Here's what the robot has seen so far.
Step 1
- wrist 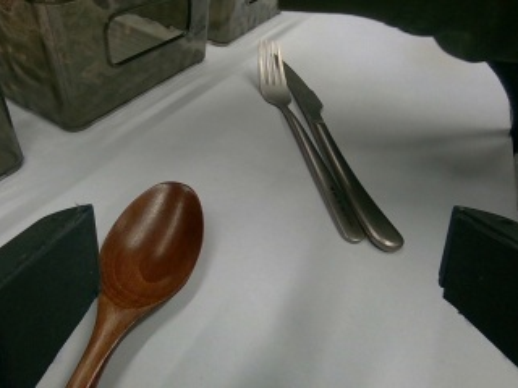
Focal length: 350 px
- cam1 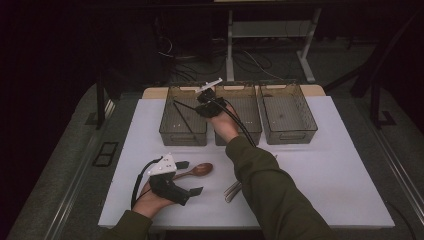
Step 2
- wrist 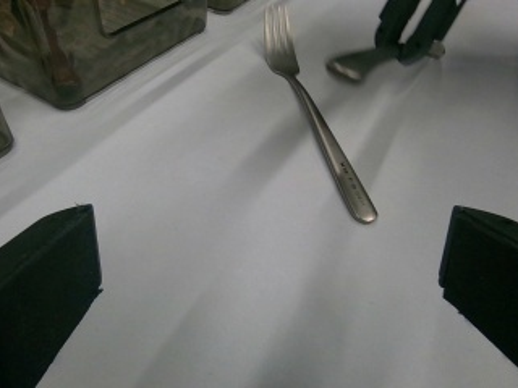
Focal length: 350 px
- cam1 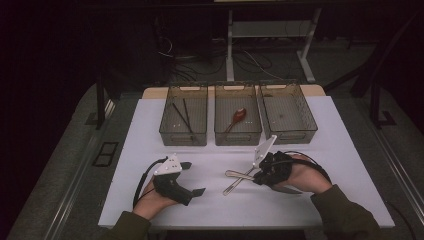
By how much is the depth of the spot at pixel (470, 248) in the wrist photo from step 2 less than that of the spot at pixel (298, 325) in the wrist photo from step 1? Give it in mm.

80 millimeters

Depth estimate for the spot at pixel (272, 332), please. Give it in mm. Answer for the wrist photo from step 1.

about 151 millimeters

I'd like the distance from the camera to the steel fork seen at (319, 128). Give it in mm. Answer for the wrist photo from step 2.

about 218 millimeters

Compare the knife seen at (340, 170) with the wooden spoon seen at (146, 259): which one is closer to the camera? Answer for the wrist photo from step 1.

the wooden spoon

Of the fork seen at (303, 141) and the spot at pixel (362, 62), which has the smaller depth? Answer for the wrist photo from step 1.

the fork seen at (303, 141)

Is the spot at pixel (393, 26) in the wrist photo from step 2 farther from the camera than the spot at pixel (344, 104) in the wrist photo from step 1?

no

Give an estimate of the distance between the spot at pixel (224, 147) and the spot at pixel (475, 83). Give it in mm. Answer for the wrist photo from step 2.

about 230 millimeters

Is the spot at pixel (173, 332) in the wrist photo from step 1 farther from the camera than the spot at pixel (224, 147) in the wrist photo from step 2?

no

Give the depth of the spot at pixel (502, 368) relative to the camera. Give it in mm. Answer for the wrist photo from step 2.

about 143 millimeters

